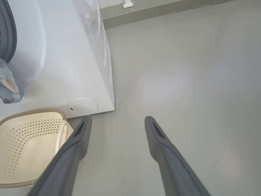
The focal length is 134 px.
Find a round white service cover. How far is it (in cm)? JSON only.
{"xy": [83, 106], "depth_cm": 48.0}
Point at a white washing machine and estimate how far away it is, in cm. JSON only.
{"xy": [63, 62], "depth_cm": 32.6}
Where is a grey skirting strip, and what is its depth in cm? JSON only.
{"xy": [157, 12], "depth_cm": 85.1}
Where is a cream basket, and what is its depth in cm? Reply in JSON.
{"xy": [22, 147], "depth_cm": 50.4}
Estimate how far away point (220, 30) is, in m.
0.660
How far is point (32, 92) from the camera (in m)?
0.399
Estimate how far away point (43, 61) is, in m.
0.318
